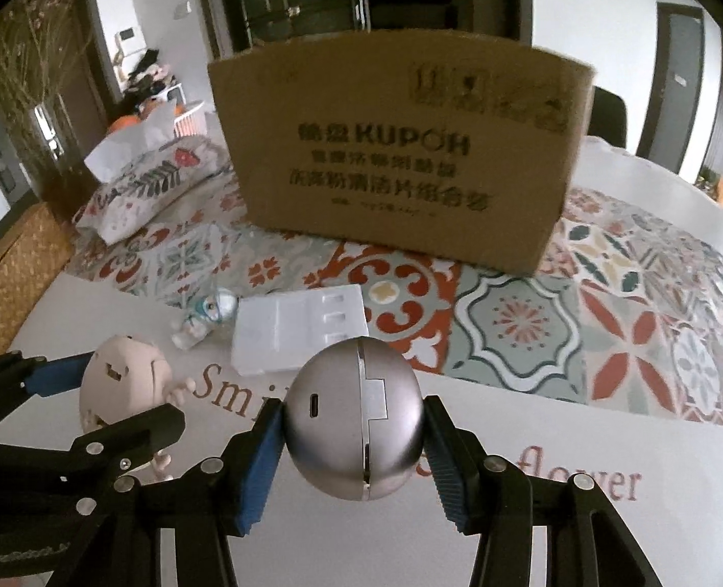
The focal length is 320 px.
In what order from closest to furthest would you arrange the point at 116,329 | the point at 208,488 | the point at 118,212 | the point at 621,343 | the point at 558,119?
the point at 208,488, the point at 558,119, the point at 621,343, the point at 116,329, the point at 118,212

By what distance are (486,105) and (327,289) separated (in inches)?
5.34

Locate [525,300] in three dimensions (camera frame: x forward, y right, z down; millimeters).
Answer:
(193, 111, 3)

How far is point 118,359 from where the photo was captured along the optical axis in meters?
0.110

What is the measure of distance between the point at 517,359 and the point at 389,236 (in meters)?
0.118

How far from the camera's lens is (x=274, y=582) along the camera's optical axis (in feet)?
0.309

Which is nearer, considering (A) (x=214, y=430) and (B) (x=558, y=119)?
(B) (x=558, y=119)

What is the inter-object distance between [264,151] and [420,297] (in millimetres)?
147

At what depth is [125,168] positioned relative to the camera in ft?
0.940

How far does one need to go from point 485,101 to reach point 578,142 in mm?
52

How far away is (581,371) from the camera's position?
15.4 cm

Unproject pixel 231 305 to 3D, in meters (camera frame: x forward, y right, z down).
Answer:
(0.181, -0.079, 0.006)

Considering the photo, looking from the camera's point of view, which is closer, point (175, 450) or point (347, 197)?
point (175, 450)

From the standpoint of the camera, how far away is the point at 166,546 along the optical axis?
101mm

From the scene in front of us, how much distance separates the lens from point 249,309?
17.9 cm

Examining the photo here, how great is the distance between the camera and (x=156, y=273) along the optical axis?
24.6 cm

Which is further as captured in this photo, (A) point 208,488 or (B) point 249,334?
(B) point 249,334

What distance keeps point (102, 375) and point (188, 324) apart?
70 millimetres

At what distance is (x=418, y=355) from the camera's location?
0.172 meters

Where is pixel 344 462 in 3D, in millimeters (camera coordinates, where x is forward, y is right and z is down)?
(83, -5, 50)

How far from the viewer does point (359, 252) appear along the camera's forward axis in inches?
9.17

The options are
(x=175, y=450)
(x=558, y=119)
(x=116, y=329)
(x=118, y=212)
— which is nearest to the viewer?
(x=558, y=119)
